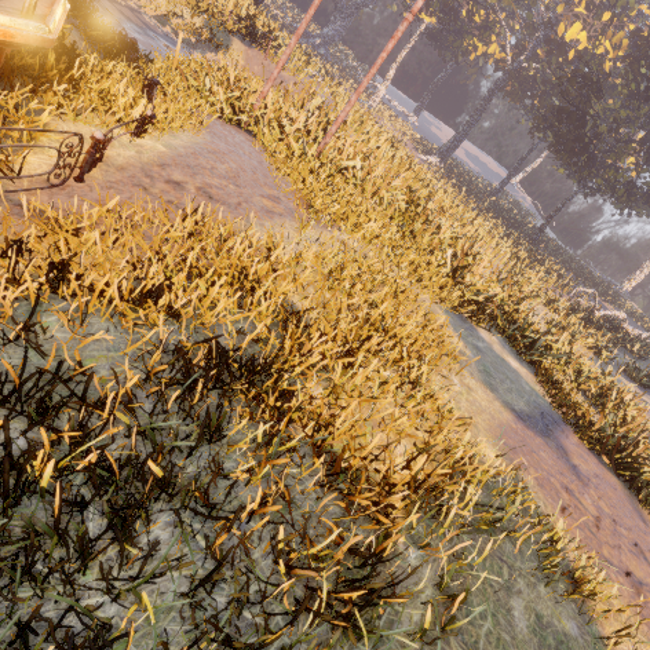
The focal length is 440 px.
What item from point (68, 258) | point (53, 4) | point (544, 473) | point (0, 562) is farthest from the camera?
point (53, 4)

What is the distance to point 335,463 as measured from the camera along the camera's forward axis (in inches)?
143

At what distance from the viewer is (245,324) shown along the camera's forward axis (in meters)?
5.04

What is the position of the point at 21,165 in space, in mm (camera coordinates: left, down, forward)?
(3602, -1875, 5844)

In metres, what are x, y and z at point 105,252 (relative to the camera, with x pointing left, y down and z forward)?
(2.35, -0.76, 5.12)

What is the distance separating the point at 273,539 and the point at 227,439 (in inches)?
40.5

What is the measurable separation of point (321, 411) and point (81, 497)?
1.94 metres

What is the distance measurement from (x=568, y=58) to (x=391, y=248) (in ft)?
153

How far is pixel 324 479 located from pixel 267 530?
2.30 feet

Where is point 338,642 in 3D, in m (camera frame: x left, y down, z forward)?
(-0.09, 2.08, 2.73)

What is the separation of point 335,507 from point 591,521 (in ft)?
15.9

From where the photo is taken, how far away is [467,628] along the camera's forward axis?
10.4ft

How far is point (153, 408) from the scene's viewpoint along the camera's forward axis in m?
3.52

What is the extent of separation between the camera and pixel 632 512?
7546 millimetres

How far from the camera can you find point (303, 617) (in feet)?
9.15

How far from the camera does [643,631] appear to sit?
15.2 feet

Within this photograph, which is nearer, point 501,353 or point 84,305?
point 84,305

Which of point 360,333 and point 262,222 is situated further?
point 262,222

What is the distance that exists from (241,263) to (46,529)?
347cm

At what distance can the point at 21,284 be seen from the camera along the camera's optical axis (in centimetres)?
413

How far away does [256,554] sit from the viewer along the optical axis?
3030mm

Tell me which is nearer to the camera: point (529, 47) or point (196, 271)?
point (196, 271)

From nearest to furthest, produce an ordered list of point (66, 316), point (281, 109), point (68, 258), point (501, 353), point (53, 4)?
1. point (66, 316)
2. point (68, 258)
3. point (53, 4)
4. point (501, 353)
5. point (281, 109)
